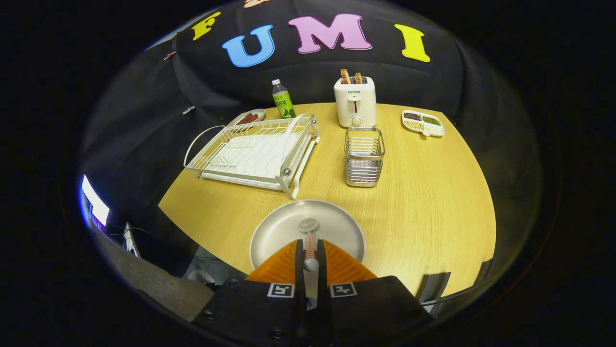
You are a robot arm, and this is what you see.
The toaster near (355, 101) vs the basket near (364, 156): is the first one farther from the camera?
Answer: Yep
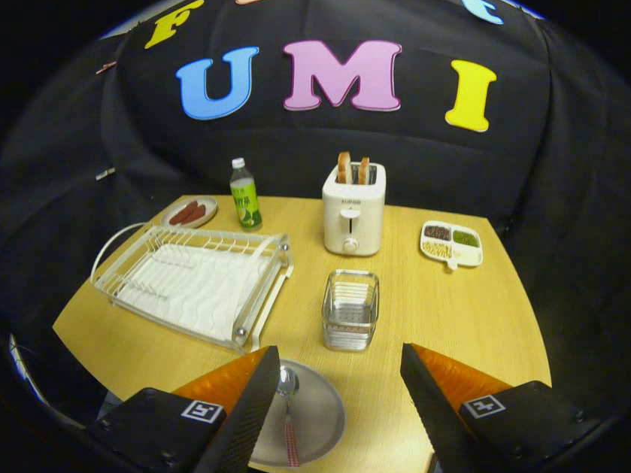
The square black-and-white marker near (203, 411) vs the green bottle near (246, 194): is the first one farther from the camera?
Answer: Nope
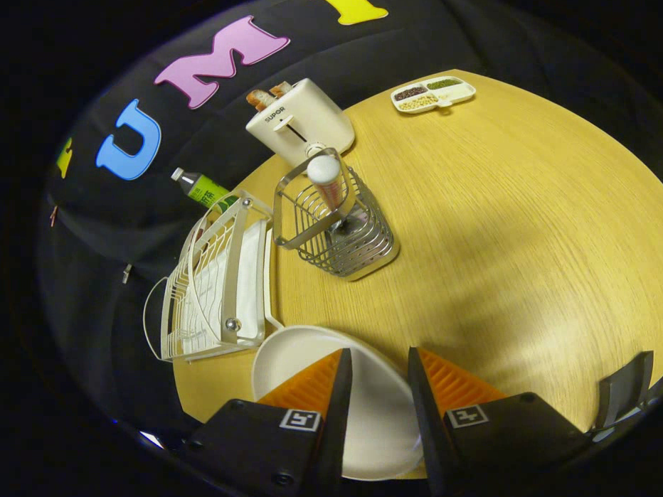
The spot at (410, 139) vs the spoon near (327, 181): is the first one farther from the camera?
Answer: Yep
